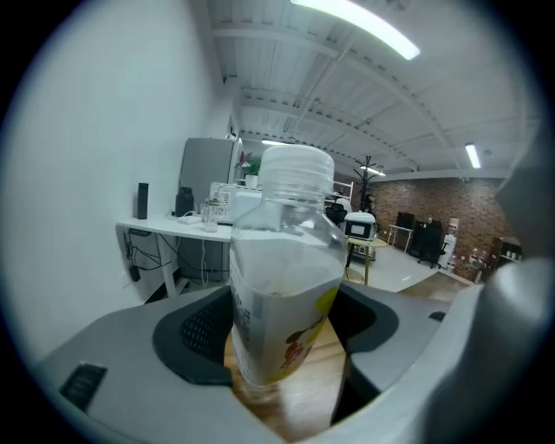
Input: What is the depth value of pixel (396, 216) (m)? No need to be exact.
Output: 3.7 meters
Input: Let me know the depth of pixel (276, 138). Use m. No need to be exact.
Output: 3.7 meters
Input: Which is closer to the camera if you compare pixel (392, 240) and pixel (303, 282)?
Output: pixel (303, 282)
